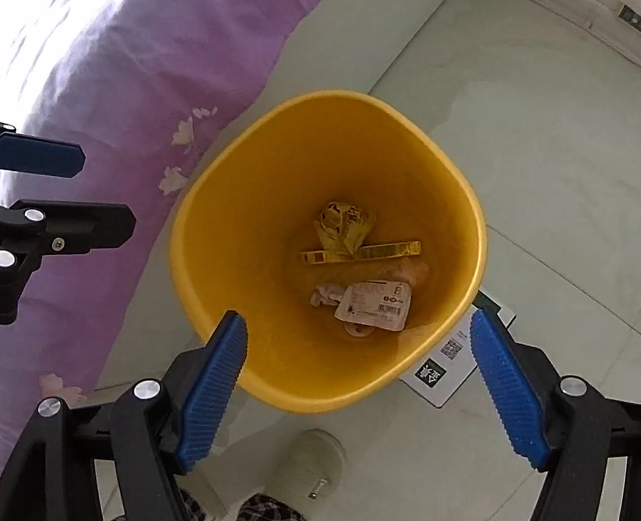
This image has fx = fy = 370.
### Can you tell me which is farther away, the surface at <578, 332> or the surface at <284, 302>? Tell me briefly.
Farther: the surface at <578, 332>

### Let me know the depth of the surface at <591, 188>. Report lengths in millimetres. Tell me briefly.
About 519 millimeters.

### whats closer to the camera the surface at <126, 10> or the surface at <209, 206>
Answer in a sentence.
The surface at <126, 10> is closer to the camera.

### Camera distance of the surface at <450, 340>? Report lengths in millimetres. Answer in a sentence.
It's roughly 438 millimeters from the lens.

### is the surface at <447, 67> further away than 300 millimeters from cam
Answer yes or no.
Yes.

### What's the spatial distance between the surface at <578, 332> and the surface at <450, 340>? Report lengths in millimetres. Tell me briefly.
Looks like 277 millimeters.

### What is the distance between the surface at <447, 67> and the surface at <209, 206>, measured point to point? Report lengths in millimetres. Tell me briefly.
roughly 554 millimeters

